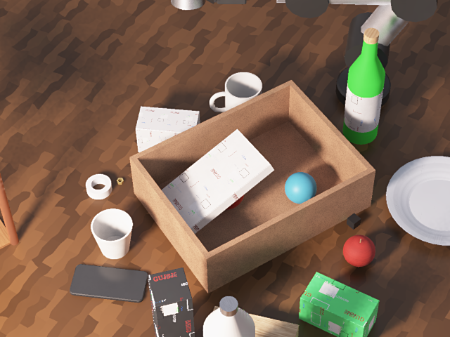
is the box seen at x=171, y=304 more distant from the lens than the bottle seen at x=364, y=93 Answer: nope
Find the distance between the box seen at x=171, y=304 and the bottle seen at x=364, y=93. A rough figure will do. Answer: 0.7 m
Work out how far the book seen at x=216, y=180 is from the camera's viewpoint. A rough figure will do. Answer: 2.3 m
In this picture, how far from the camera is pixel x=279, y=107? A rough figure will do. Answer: 2.4 m
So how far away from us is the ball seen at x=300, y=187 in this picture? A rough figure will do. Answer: 2.3 m
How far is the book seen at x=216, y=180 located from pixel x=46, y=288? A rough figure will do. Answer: 0.4 m
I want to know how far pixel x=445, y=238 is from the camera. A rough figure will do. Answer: 2.2 m
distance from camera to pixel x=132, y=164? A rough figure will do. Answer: 2.3 m
